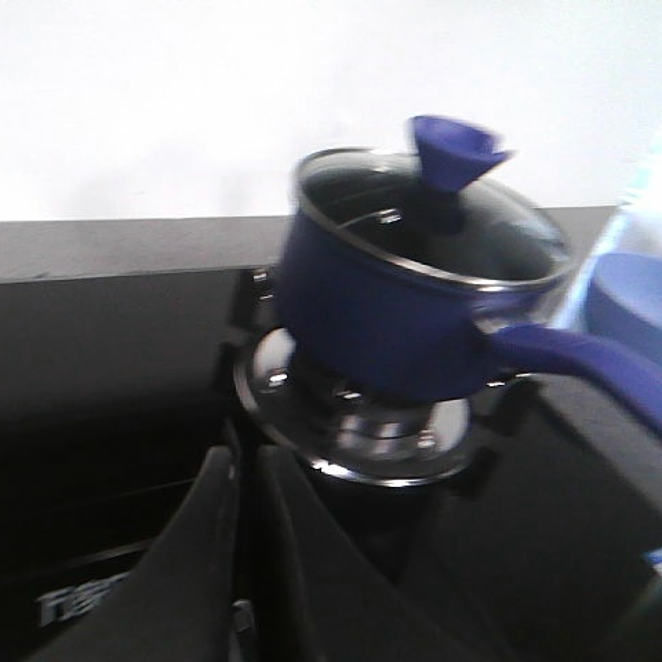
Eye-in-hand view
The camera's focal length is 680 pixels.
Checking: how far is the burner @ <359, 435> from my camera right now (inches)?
16.7
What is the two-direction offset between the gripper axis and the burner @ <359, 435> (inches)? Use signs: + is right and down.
(2.8, 6.1)
